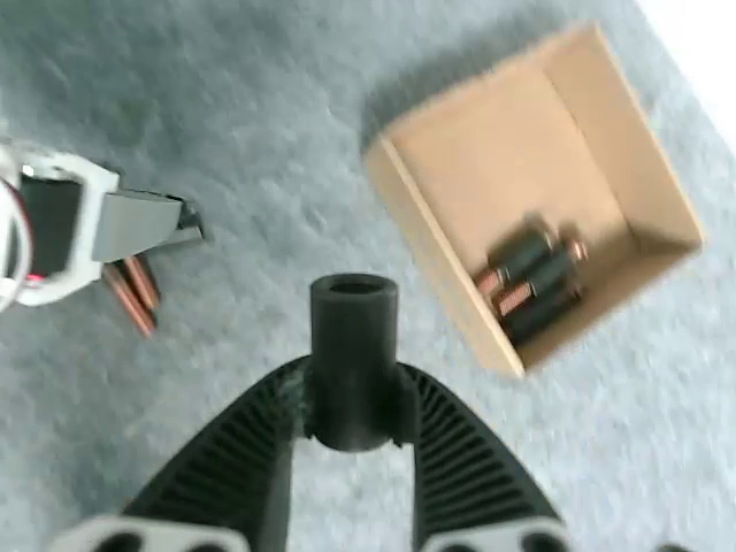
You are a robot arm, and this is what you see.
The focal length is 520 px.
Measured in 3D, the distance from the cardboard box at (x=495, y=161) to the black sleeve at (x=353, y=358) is 256 mm.
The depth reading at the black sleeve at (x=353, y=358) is 108 mm.
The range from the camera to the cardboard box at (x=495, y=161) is 334 mm.
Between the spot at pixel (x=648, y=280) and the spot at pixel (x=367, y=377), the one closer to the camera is the spot at pixel (x=367, y=377).
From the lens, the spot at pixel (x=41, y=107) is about 273 mm away.
